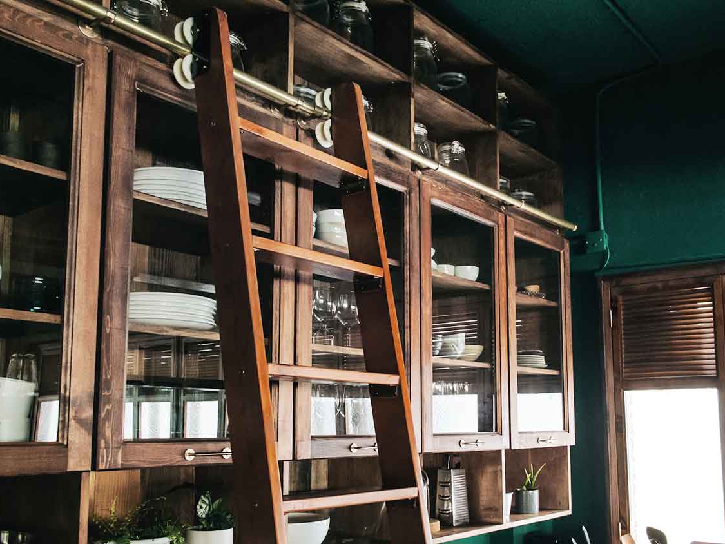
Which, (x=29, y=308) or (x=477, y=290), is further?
(x=477, y=290)

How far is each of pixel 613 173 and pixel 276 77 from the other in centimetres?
186

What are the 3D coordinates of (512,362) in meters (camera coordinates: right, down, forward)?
(0.53, 0.32, 2.95)

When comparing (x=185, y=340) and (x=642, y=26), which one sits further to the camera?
(x=642, y=26)

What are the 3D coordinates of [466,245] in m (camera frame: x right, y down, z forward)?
(0.36, -0.09, 2.85)

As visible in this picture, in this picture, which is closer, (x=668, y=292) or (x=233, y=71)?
(x=233, y=71)

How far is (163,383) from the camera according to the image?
1782mm

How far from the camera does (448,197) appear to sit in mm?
2733

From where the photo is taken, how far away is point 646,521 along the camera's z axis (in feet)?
11.0

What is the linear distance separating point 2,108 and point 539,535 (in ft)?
8.87

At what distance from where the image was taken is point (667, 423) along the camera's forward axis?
3330mm

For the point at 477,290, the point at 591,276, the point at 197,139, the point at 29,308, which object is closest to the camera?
the point at 29,308

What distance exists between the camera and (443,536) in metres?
2.66

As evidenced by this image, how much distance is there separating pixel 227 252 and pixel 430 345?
1.10 metres

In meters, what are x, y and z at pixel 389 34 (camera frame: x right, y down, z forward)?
(0.09, -0.79, 2.76)

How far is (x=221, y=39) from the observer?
5.61ft

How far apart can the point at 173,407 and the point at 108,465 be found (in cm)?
20

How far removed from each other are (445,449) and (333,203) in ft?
3.02

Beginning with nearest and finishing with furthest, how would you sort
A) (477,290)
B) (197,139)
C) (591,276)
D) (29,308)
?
(29,308) → (197,139) → (477,290) → (591,276)

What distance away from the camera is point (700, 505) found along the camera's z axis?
3209 millimetres

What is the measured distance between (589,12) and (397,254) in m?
1.26

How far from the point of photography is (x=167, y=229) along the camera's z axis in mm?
1828

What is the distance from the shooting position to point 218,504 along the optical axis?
6.57 ft
